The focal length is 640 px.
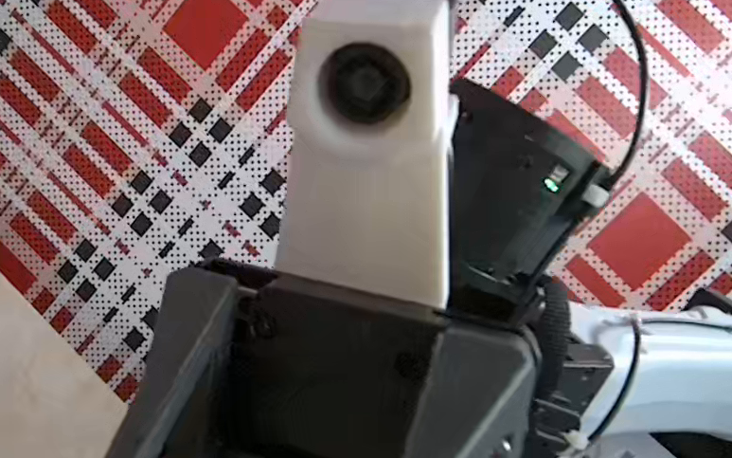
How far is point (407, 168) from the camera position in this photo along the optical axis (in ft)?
0.58

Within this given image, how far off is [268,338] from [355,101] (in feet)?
0.21

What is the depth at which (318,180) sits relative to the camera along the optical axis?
0.601 feet

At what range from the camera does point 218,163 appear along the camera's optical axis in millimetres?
710

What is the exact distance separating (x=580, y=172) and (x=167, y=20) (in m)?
0.57

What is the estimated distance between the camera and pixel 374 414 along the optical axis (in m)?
0.18

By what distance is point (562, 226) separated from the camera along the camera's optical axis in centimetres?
25.1

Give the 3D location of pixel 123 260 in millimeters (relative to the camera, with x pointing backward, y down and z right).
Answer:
(-703, 34, -281)

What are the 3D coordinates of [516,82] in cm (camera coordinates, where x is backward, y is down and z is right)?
(-74.8, -14.3, 14.3)

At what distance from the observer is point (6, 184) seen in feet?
2.21

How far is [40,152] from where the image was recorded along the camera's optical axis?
679 millimetres

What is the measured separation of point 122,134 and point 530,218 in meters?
0.56

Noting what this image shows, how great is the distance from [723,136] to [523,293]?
0.61 meters

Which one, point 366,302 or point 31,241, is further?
point 31,241

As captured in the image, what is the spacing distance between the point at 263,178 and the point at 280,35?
0.15 m

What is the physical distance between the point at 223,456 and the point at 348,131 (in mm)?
92

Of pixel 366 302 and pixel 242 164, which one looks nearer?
pixel 366 302

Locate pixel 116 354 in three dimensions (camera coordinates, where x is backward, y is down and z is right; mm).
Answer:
(-710, 140, -294)

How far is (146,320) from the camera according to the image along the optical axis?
0.71m

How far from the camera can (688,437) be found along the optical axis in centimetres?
46.6
